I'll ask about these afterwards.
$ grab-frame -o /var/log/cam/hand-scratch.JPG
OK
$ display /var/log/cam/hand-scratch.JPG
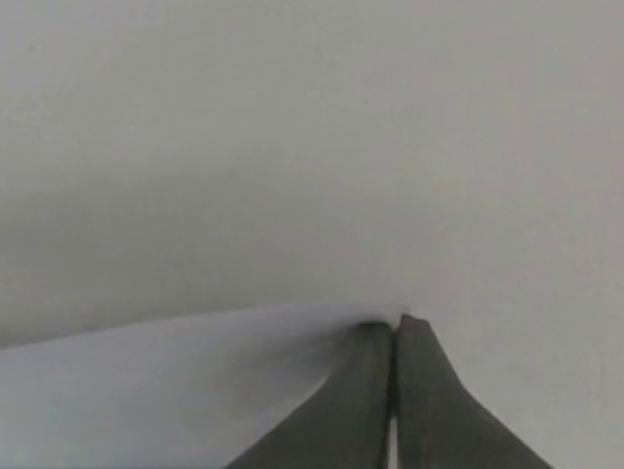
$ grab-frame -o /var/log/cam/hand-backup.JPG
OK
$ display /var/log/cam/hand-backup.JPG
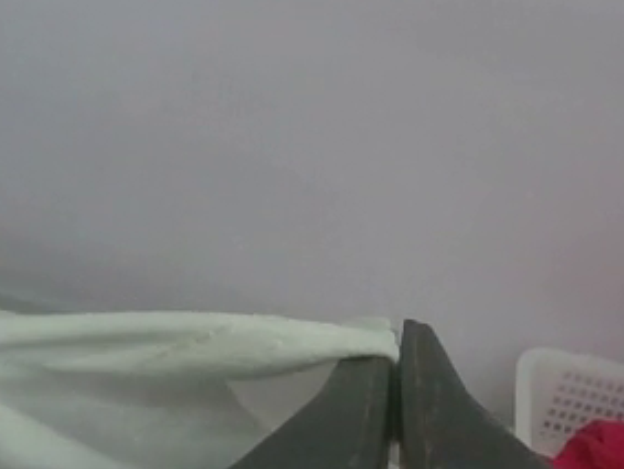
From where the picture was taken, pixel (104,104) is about 730 millimetres away.
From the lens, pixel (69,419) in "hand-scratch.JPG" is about 310 millimetres away.
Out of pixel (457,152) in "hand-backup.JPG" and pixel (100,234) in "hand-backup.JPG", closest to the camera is pixel (457,152) in "hand-backup.JPG".
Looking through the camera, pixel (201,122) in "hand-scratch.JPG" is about 352 millimetres away.
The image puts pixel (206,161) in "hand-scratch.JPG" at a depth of 349 millimetres.
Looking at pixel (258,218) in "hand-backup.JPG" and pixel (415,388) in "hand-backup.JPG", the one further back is pixel (258,218) in "hand-backup.JPG".
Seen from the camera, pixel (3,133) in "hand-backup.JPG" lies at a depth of 763 millimetres.
